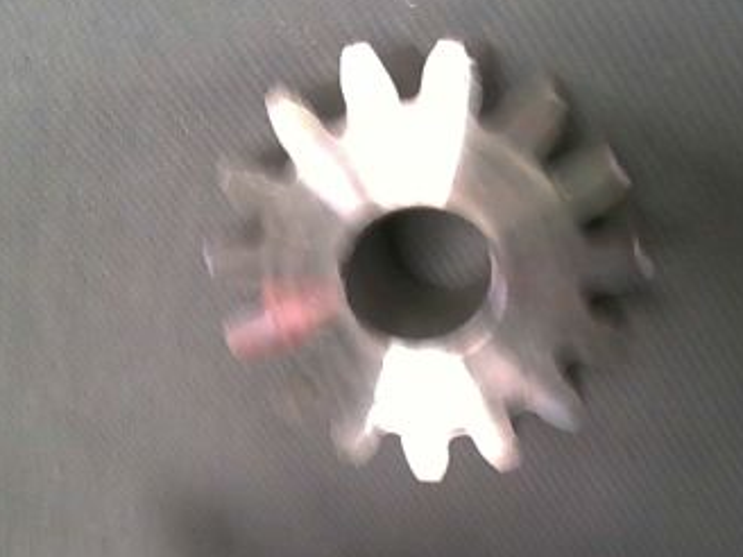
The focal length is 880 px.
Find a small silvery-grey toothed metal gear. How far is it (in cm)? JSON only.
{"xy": [422, 354], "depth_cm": 8.7}
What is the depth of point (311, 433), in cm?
11.7
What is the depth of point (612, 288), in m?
0.081
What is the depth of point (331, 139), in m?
0.079
